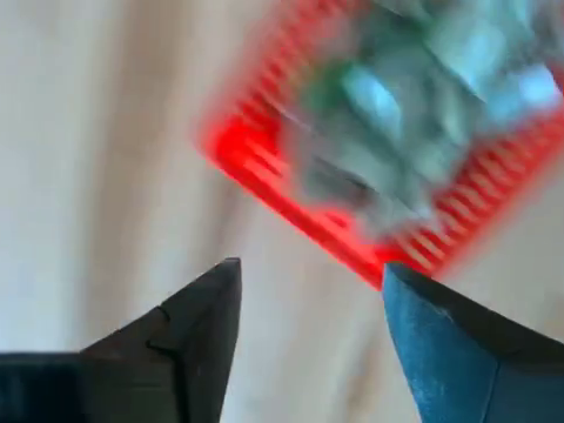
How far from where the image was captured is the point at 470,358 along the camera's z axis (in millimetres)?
66

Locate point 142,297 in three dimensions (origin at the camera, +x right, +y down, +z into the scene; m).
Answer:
(-0.078, 0.048, 0.212)

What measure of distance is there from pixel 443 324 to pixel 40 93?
206 millimetres

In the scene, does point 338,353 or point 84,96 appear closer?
point 84,96

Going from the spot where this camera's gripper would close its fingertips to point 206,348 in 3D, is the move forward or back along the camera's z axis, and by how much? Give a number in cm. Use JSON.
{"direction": "back", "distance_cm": 3.6}

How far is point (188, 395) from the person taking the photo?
0.211 feet

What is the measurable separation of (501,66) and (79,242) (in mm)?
216

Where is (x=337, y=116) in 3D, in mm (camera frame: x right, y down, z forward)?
(23, -38, 154)

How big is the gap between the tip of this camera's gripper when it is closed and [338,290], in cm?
10.5

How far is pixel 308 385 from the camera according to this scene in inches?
8.80

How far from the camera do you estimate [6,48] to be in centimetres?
18.4

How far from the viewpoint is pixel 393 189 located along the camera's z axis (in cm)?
16.3

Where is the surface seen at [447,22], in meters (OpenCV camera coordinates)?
(0.061, -0.069, 0.139)

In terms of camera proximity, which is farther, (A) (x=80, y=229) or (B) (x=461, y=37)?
(A) (x=80, y=229)

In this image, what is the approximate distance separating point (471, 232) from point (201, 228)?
0.140 meters

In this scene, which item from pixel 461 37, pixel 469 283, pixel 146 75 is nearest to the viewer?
pixel 461 37

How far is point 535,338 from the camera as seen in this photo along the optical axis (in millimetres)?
64

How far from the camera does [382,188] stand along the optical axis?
16.2cm

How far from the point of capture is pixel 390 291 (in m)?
0.102

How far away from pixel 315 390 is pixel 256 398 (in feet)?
0.117

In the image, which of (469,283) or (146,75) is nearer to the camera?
(146,75)

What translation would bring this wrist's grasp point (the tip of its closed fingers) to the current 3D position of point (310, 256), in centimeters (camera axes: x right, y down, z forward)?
(0.5, 0.4, 9.6)

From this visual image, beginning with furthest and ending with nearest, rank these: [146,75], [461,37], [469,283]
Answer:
[469,283] → [146,75] → [461,37]

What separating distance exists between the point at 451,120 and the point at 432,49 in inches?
1.14

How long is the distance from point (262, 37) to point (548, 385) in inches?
6.94

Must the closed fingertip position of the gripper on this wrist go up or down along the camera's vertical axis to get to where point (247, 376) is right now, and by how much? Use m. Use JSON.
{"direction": "down", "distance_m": 0.077}

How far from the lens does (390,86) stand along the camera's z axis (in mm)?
148
